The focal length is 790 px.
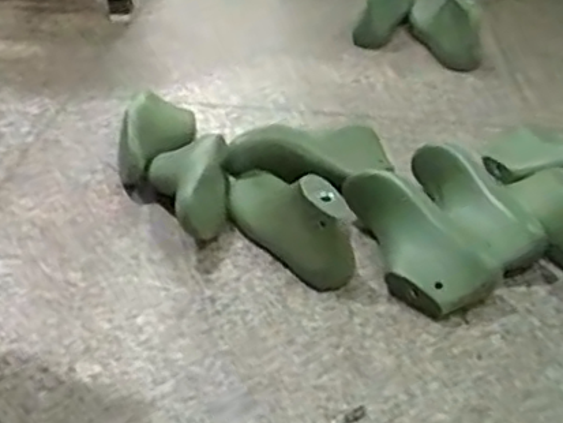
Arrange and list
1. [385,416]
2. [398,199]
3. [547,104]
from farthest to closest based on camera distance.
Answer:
[547,104] > [398,199] > [385,416]

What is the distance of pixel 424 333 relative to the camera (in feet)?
2.177

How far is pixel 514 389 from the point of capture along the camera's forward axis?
61.8 centimetres

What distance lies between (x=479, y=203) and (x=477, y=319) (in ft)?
0.431

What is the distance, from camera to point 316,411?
58.8 centimetres

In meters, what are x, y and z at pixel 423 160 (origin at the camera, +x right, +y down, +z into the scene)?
(0.152, -0.055, 0.842)

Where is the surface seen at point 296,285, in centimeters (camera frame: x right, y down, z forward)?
(1.4, 6.7, 71.0)

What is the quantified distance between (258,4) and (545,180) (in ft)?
3.135

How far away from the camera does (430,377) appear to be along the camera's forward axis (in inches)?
24.56

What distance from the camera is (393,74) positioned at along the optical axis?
116.9 cm

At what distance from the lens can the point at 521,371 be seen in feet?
2.078

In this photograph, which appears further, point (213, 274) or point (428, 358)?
point (213, 274)

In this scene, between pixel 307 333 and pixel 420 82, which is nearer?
pixel 307 333

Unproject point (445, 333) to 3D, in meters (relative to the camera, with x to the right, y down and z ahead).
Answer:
(0.139, 0.104, 0.664)

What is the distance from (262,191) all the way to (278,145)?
0.081 meters

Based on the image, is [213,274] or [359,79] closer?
[213,274]

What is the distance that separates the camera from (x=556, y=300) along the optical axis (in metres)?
0.710

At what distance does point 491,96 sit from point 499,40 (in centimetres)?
19.4

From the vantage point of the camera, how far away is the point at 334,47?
1.280 m

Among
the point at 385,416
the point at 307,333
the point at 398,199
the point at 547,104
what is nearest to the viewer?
the point at 385,416

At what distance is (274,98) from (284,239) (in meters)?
0.359

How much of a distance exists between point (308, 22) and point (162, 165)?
81.0cm

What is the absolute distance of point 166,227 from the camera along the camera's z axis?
0.774m
